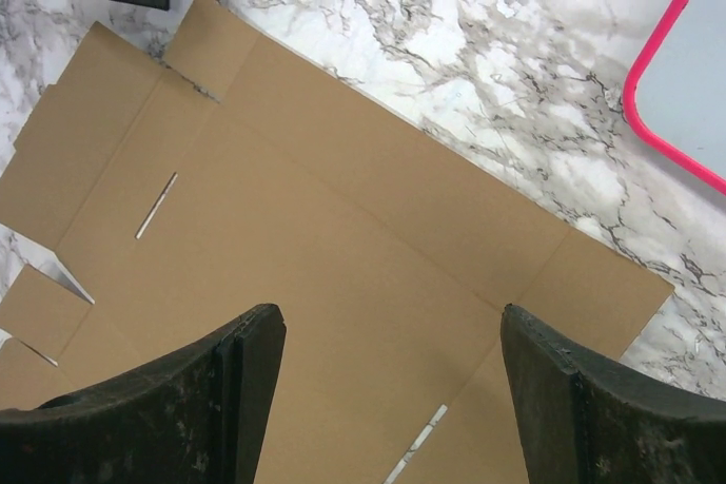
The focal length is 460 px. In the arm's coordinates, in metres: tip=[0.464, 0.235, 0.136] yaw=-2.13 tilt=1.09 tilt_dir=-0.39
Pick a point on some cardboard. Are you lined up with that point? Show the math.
Cardboard: pixel (327, 216)
Spot straight below the gripper: (461, 325)
Offset right in the picture ≈ -0.085 m
Offset up in the picture ≈ 0.072 m
Picture right, in the arm's axes = (cos(yaw), sin(yaw)) = (cos(-2.13), sin(-2.13)) = (-0.531, -0.848)
Picture up, in the arm's axes = (-sin(yaw), cos(yaw)) = (0.848, -0.531)
Move = offset right × picture right + offset up × picture up = -0.085 × (-0.531, -0.848) + 0.072 × (0.848, -0.531) = (0.106, 0.034) m
New position = tip + move = (0.464, 0.235) + (0.106, 0.034) = (0.570, 0.269) m
Length of the move = √(0.106² + 0.034²) = 0.111 m
Lined up (within 0.02 m)? 0.111 ≥ 0.02, so no
